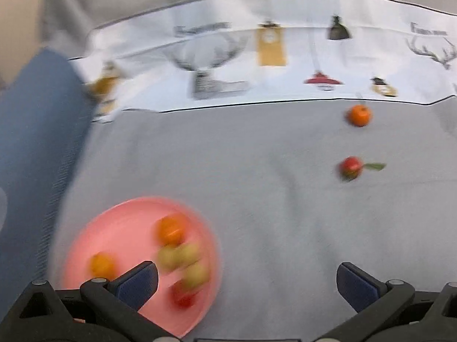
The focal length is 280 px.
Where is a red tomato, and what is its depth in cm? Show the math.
Location: (183, 296)
Edges: (170, 286), (194, 304)
Span in the image = √((194 - 170)² + (304 - 286)²) = 30 px
Physical span ≈ 3.1 cm
Distance = focal length × physical span / span in the image = 280 × 3.1 / 30 = 28.9 cm
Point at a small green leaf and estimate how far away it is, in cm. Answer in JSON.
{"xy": [376, 166], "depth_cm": 40.0}
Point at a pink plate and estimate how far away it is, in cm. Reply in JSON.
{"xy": [121, 231], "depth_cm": 33.8}
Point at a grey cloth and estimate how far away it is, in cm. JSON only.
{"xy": [257, 170], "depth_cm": 40.8}
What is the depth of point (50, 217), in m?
0.326
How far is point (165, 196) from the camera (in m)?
0.386
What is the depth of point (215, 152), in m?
0.433
